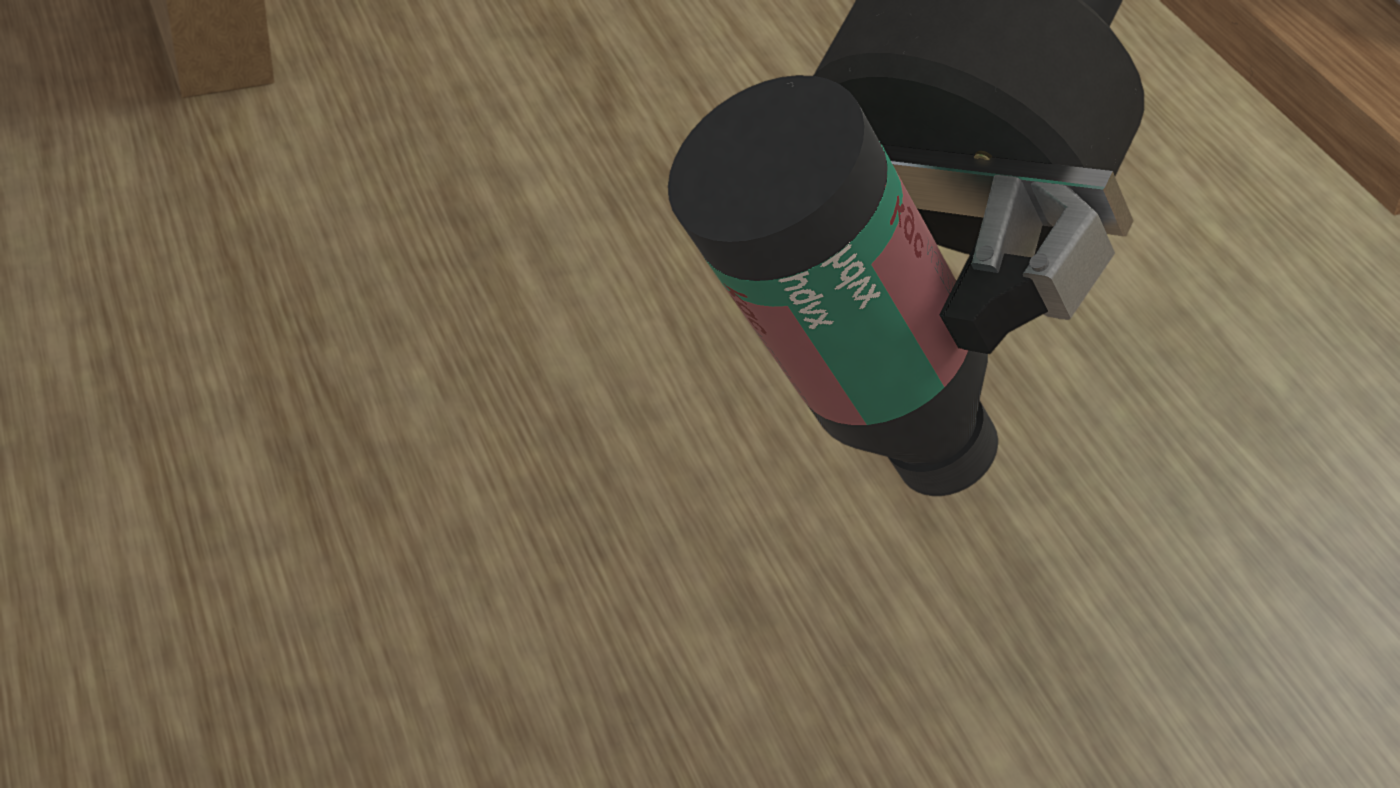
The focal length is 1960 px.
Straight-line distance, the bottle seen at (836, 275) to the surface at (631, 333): 165.1 centimetres.
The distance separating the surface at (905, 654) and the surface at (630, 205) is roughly 73.9 centimetres.
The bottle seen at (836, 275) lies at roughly 45.6 centimetres from the camera.
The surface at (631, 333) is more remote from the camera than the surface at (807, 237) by 165.9 centimetres.
